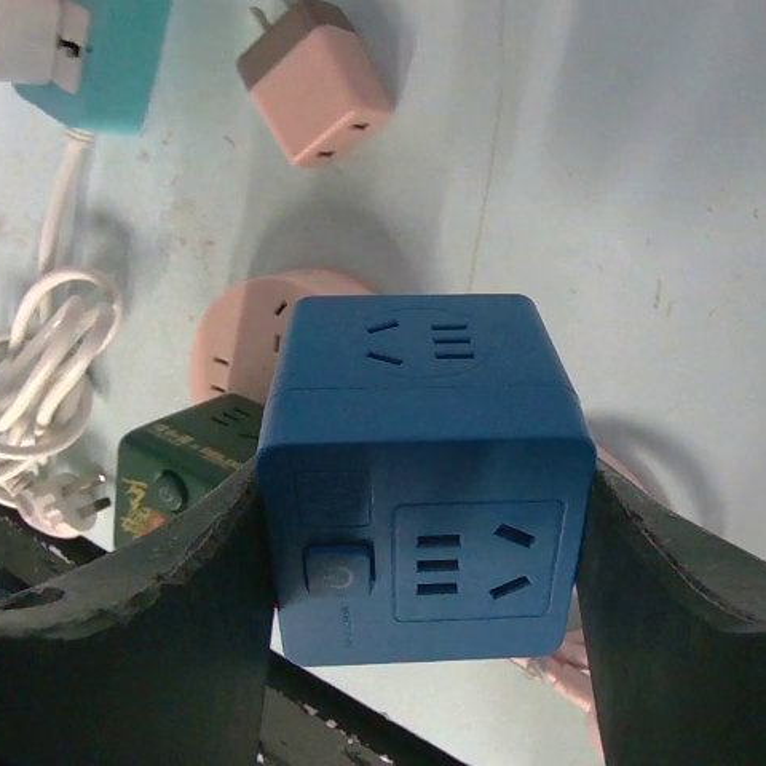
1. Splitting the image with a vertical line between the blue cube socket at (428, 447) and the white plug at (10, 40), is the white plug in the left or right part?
left
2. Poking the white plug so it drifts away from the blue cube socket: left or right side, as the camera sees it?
right
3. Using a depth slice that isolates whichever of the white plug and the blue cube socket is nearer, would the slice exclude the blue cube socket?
no
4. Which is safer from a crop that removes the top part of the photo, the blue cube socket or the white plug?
the blue cube socket
